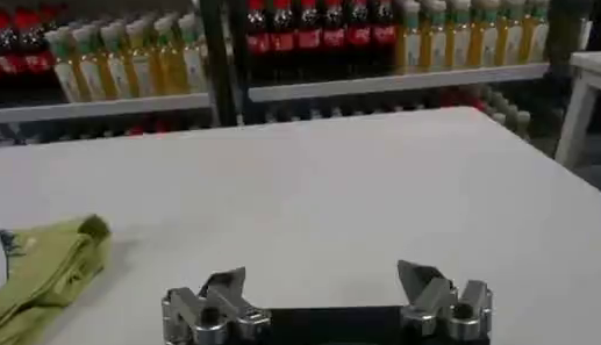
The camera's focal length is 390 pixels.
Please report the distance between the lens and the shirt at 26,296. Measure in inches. 11.9
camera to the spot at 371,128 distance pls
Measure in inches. 24.5
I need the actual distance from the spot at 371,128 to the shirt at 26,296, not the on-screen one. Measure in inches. 19.3
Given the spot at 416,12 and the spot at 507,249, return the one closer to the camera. spot at 507,249
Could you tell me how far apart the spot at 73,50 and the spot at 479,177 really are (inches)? 45.3
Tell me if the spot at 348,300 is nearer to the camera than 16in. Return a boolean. true
